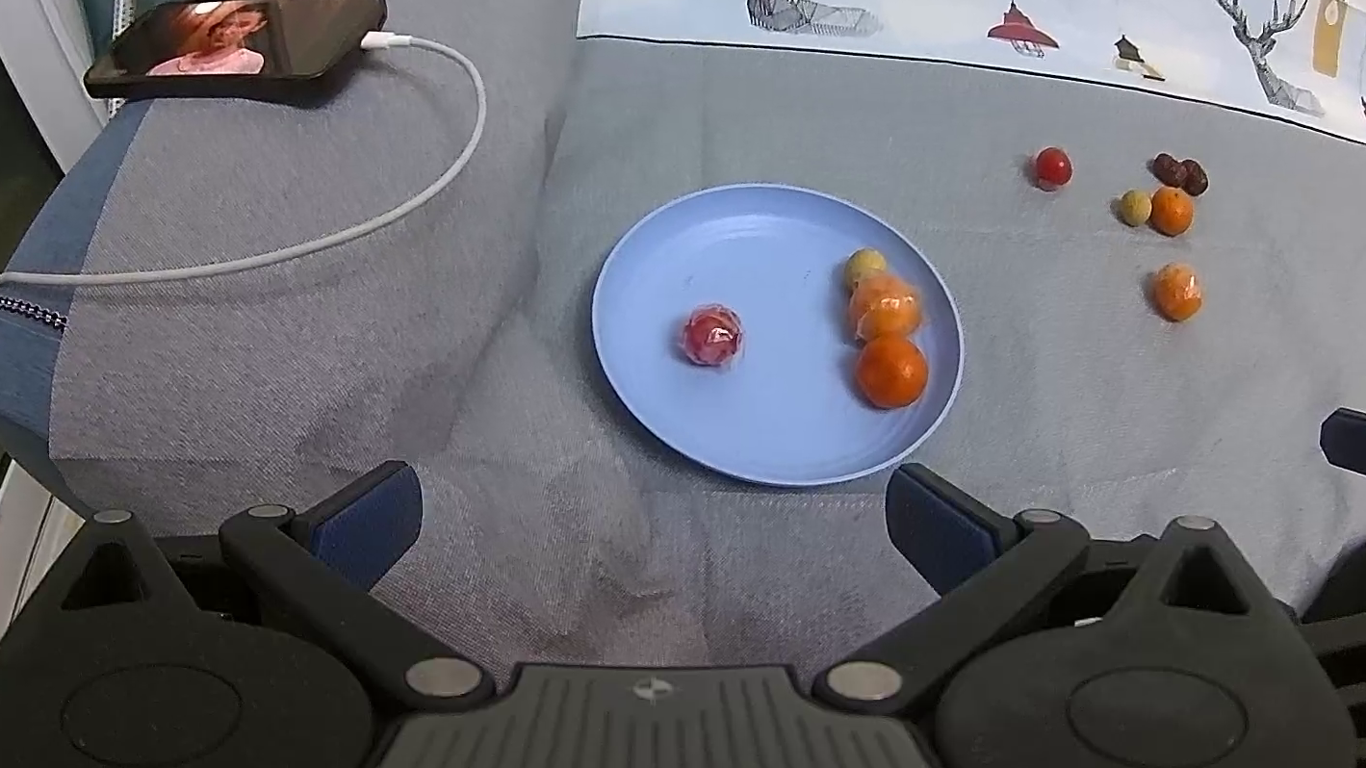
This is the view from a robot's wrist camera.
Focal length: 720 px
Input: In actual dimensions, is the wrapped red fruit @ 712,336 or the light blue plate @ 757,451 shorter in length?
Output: The wrapped red fruit.
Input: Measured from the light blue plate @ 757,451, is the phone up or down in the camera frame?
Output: Up.
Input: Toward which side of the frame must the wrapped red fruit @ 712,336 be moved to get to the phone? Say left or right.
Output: Left.
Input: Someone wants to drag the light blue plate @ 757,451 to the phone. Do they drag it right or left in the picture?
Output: Left.
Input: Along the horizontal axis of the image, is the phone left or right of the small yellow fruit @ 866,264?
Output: Left.
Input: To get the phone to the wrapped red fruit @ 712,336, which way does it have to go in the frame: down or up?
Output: Down.
